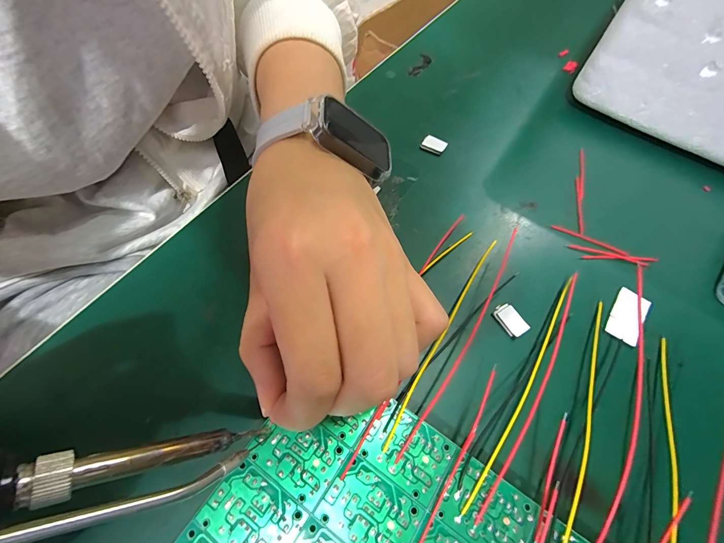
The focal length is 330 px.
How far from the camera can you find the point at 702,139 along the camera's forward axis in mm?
208

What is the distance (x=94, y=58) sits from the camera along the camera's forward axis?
0.599 ft

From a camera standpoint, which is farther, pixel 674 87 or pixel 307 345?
pixel 674 87

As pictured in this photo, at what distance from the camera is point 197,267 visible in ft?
0.594

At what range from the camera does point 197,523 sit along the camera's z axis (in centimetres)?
12.0

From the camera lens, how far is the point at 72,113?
19.2 cm

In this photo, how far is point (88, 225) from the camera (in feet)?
0.823

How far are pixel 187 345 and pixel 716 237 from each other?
0.330m

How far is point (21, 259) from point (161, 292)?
0.144 metres

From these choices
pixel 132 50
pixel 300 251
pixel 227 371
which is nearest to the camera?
pixel 300 251

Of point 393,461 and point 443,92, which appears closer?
point 393,461

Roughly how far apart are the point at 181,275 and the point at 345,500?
137 mm

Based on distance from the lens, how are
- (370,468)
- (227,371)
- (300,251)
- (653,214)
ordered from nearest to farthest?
(300,251) < (370,468) < (227,371) < (653,214)

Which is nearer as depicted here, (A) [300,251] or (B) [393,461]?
(A) [300,251]

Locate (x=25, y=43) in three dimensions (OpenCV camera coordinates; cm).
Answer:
(-16.1, -10.9, 15.7)

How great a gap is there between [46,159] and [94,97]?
0.047m

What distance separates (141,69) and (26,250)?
5.93 inches

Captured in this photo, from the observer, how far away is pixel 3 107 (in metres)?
0.173

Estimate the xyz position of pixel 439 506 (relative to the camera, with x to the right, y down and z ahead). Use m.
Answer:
(0.029, 0.089, 0.124)

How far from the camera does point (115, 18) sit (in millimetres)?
174

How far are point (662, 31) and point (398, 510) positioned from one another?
0.913 ft

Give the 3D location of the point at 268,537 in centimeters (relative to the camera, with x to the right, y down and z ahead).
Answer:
(-3.4, 9.6, 11.8)

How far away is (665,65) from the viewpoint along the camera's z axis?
192mm
